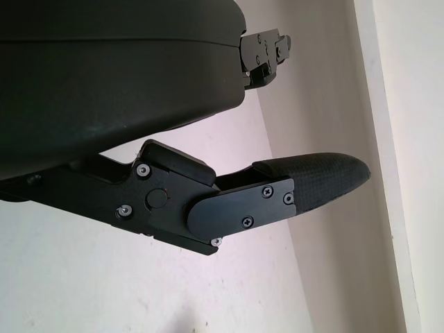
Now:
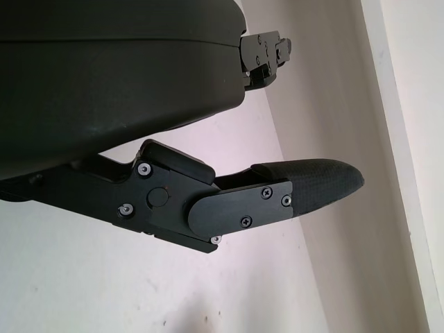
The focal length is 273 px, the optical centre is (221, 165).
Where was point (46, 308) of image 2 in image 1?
out of view
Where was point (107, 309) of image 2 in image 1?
out of view
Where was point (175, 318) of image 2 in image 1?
out of view
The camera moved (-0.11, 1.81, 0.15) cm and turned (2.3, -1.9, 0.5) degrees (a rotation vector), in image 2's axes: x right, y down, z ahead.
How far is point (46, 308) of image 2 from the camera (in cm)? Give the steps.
Match in image 1: out of view, so can't triangulate
Depth by eye: about 10.0 cm
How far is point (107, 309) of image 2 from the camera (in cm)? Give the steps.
Match in image 1: out of view, so can't triangulate
Depth by eye: about 11.9 cm
